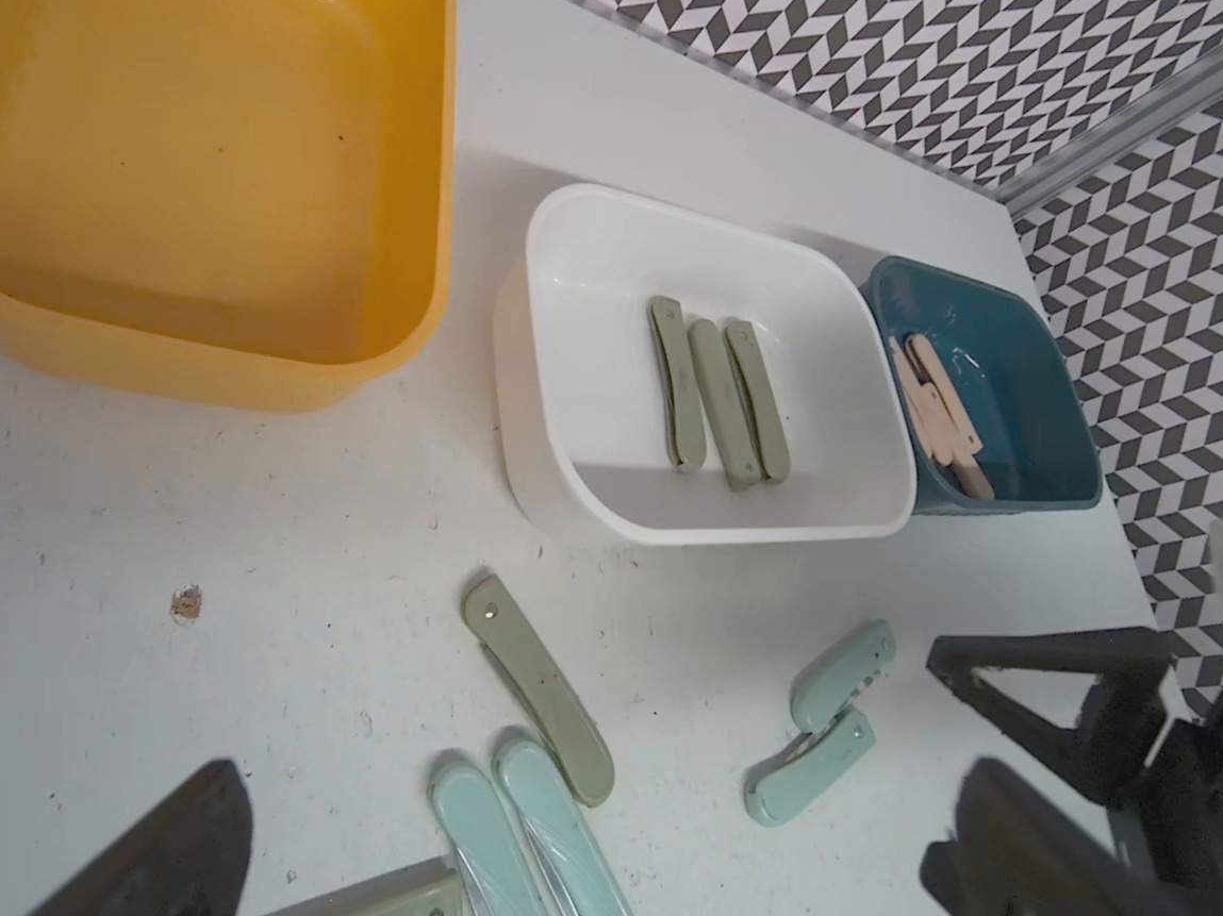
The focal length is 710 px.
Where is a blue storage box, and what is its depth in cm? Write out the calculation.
Location: (990, 335)
Opposite edges: (956, 275), (1012, 512)
Span in pixels = sqrt((1012 - 956)^2 + (512 - 275)^2) = 244 px
True span: about 18.7 cm
Distance from the camera = focal length * true span / span in pixels = 710 * 18.7 / 244 = 54.4 cm
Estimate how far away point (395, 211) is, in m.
0.337
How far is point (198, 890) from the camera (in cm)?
8.1
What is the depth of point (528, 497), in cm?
33.2
